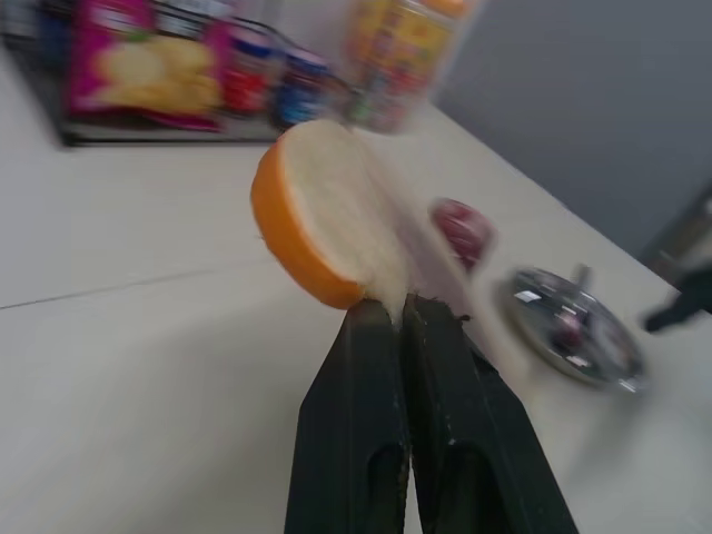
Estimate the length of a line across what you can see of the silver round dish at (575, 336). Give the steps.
Actual size ≈ 13.4 cm
Endpoints: (531, 267), (607, 386)
Size in pixels = sqrt((607 - 531)^2 + (386 - 267)^2) = 141 px
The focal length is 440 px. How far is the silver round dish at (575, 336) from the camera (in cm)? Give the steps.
Distance from the camera = focal length * actual size / size in pixels = 440 * 13.4 / 141 = 41.8 cm
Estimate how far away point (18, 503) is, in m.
0.17
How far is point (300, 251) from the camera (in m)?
0.09
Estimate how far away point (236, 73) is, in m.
0.44
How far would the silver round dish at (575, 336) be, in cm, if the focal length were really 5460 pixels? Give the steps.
Distance from the camera = focal length * actual size / size in pixels = 5460 * 13.4 / 141 = 518.9 cm
